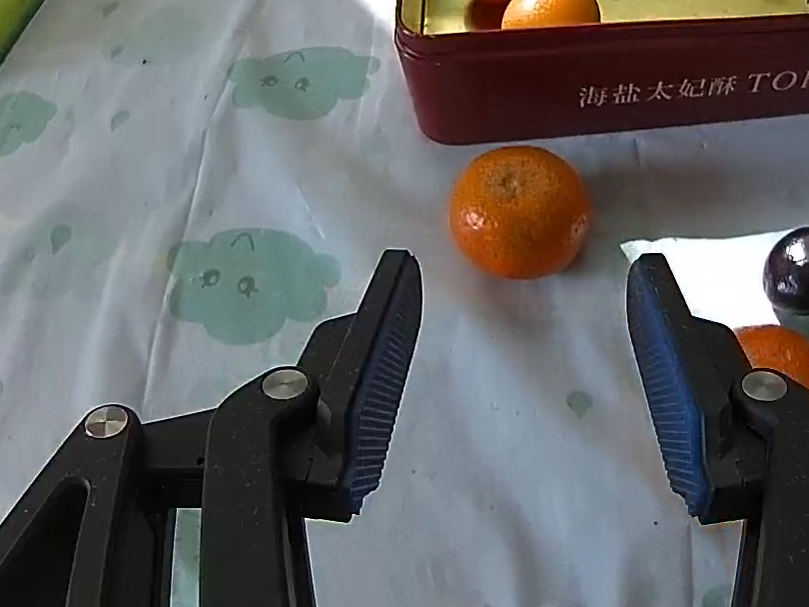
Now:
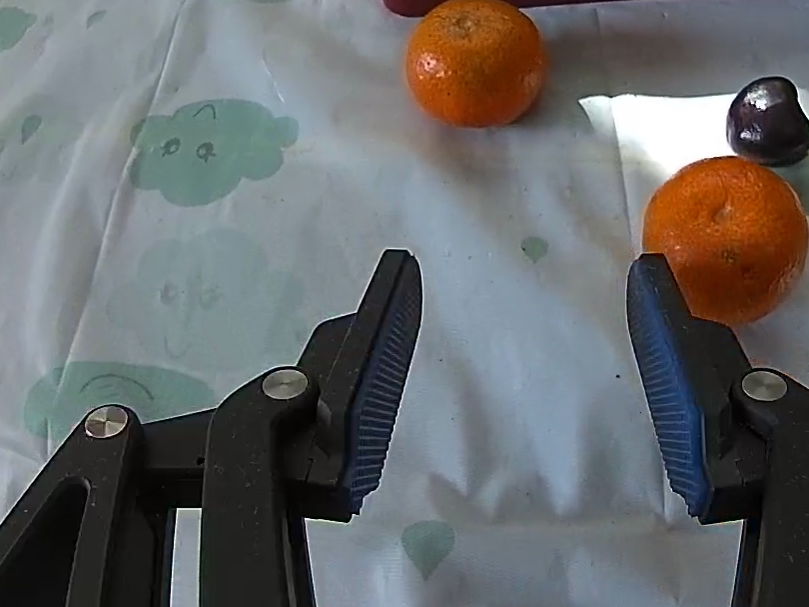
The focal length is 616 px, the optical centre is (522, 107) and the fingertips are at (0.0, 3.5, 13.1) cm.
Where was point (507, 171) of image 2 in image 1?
[551, 321]
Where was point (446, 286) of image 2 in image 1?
[494, 437]
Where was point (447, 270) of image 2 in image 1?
[495, 423]
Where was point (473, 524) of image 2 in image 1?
out of view
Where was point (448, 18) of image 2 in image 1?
[494, 176]
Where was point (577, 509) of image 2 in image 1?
out of view
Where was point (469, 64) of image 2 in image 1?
[517, 229]
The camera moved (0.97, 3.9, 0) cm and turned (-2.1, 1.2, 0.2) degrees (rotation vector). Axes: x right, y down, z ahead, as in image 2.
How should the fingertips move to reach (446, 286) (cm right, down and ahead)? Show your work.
Same point in image 1: (494, 437)
Lens distortion: too large to triangulate
Depth by eye ≈ 15.7 cm
Right of the camera ≈ -2.0 cm
Down from the camera ≈ 4.7 cm
From the fingertips = (right, down, depth) - fingertips = (-2.0, 4.7, 15.7) - (0.0, 3.5, 13.1) = (-2.0, 1.2, 2.6) cm
Is that point where the fingertips would close? no
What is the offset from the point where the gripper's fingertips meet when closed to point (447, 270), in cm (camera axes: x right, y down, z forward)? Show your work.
Same point in image 1: (495, 423)
Lens distortion: too large to triangulate
Depth by eye ≈ 16.0 cm
Right of the camera ≈ -2.0 cm
Down from the camera ≈ 4.4 cm
From the fingertips = (right, down, depth) - fingertips = (-2.0, 4.4, 16.0) - (0.0, 3.5, 13.1) = (-2.0, 0.9, 2.9) cm
Is that point where the fingertips would close? no
